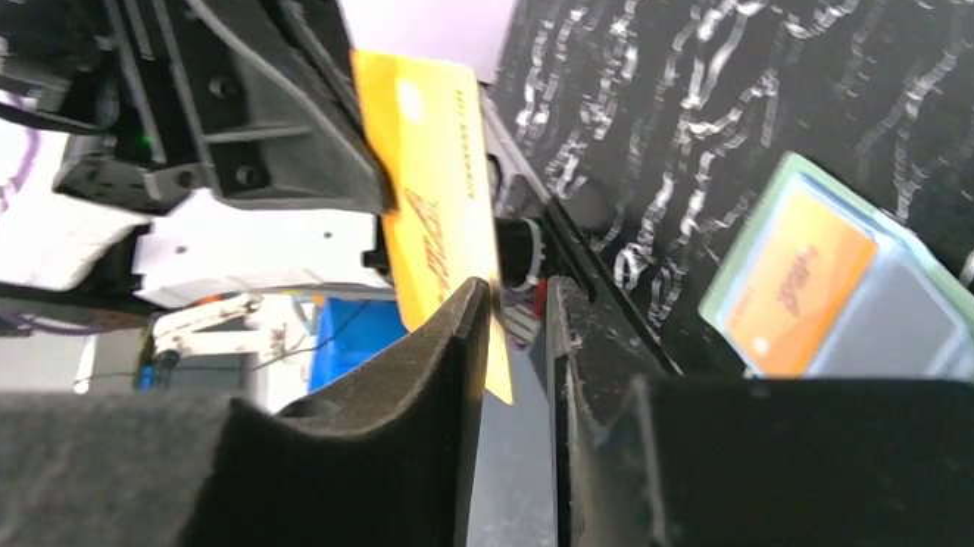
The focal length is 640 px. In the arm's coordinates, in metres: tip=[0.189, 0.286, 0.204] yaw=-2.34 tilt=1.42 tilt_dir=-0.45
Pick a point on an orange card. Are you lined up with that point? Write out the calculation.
Orange card: pixel (818, 252)
Going straight down, the gripper lands at: (961, 333)
Gap right in the image ≈ -0.060 m
Gap up in the image ≈ 0.046 m
Image right, in the arm's axes = (cos(yaw), sin(yaw)) = (cos(-2.34), sin(-2.34)) = (-0.696, -0.718)
Image up, in the arm's axes = (-sin(yaw), cos(yaw)) = (0.718, -0.696)
Move = gap right × image right + gap up × image up = -0.060 × (-0.696, -0.718) + 0.046 × (0.718, -0.696) = (0.075, 0.011) m
Target = tip + move = (0.189, 0.286) + (0.075, 0.011) = (0.264, 0.297) m
Distance to move = √(0.075² + 0.011²) = 0.076 m
Lined up (within 0.02 m)? 0.076 ≥ 0.02, so no
